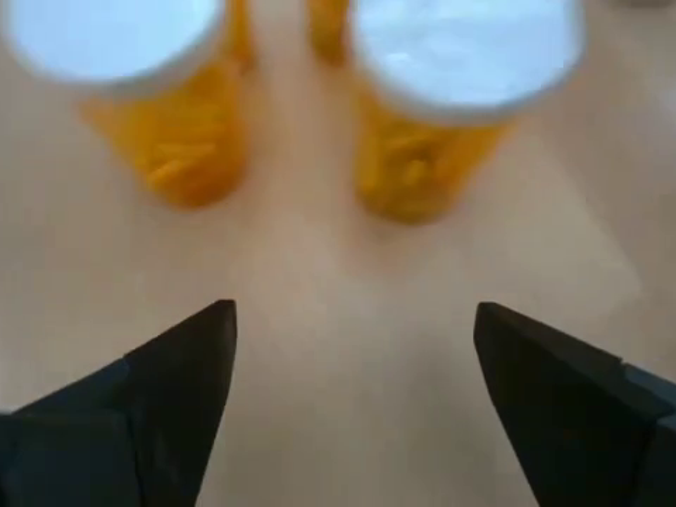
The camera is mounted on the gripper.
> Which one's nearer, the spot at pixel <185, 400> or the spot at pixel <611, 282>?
The spot at pixel <185, 400>
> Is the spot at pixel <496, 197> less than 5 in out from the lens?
No
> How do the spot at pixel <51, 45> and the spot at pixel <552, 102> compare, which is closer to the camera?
The spot at pixel <51, 45>
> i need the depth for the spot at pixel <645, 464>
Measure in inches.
2.5 in
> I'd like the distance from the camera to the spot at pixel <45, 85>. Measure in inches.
6.3 in
